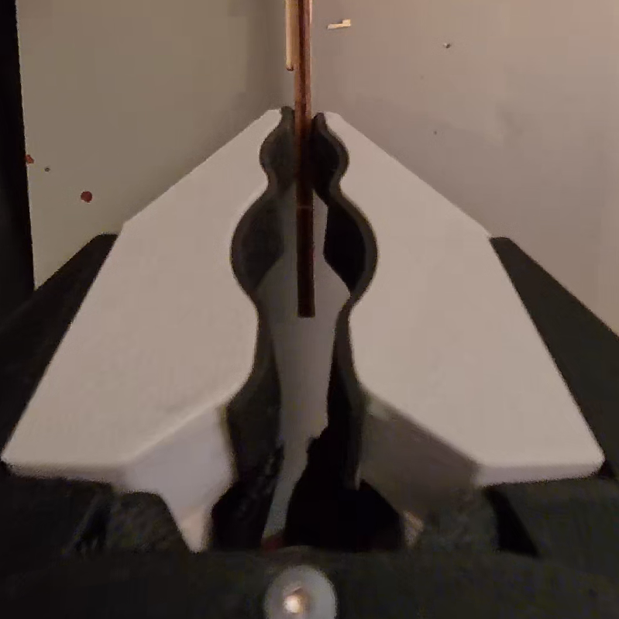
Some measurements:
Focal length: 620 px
(1) Pick the nearer of the point at [361, 414] and the point at [585, 261].
Solution: the point at [361, 414]
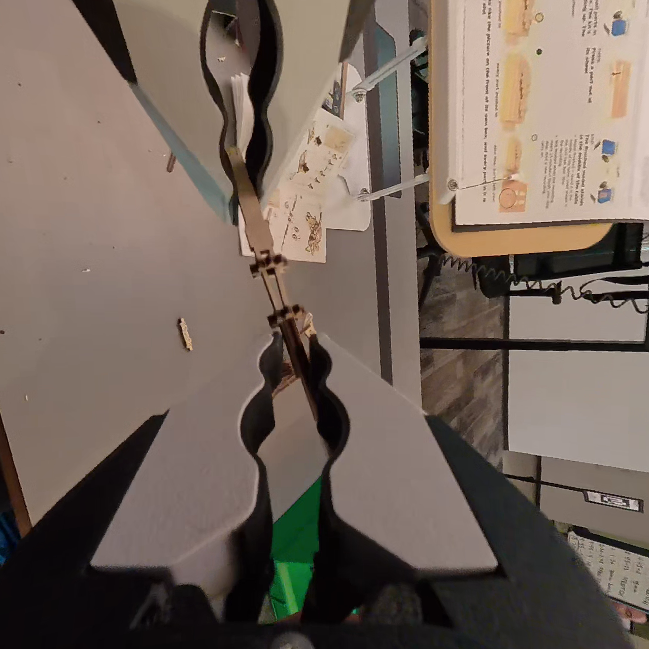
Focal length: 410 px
(2) Pick the nearer of the point at [189, 141] and the point at [637, 247].
Solution: the point at [189, 141]
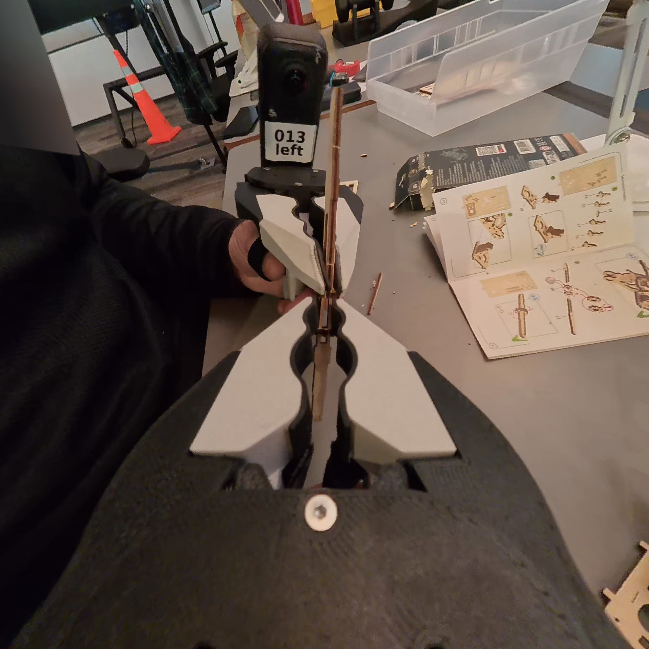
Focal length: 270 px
(3) Pick the nearer of the point at [316, 110] and the point at [544, 212].
Solution: the point at [316, 110]
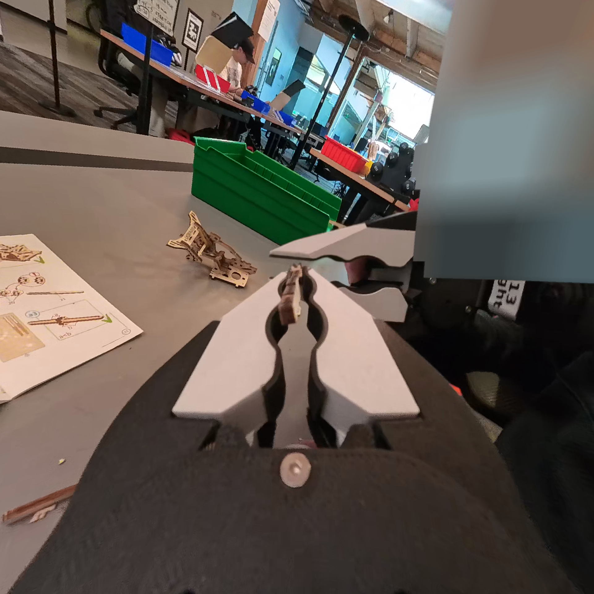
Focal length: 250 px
(4) Pick the nearer of the point at [257, 125] and the point at [321, 282].
Solution: the point at [321, 282]
